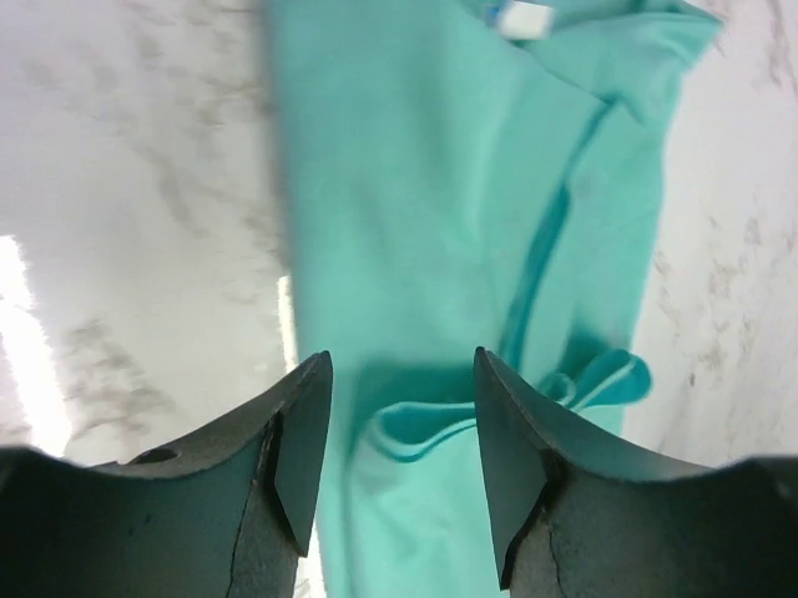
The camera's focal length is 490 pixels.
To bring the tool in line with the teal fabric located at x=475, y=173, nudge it right.
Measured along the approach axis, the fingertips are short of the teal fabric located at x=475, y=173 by 4 inches.
